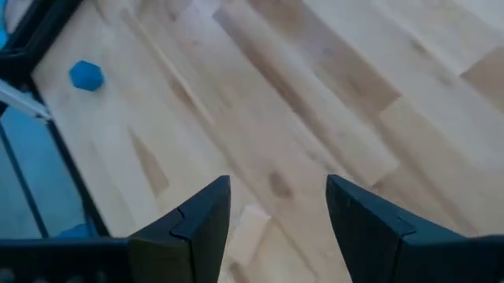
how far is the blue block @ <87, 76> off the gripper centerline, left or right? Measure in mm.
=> 262 millimeters to the left.
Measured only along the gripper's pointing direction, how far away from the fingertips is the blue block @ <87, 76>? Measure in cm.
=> About 28.8 centimeters.
